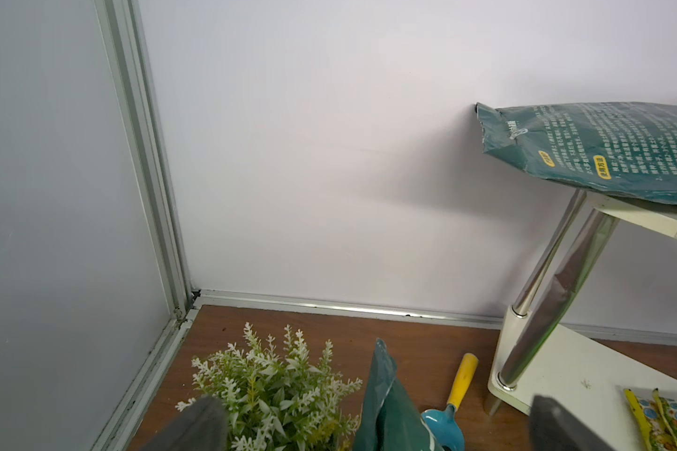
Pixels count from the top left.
(1) Does the end effector need a leftward or rightward shift to align with the plant?
A) right
B) left
Solution: B)
(2) In the approach direction, what's the distance between the fingertips and the plant?
A) 8.8 centimetres
B) 15.7 centimetres
Solution: A)
(3) For the gripper to line up with the plant, what vertical move in the end effector's frame is needed?
A) down by 16.5 centimetres
B) up by 16.5 centimetres
Solution: A)
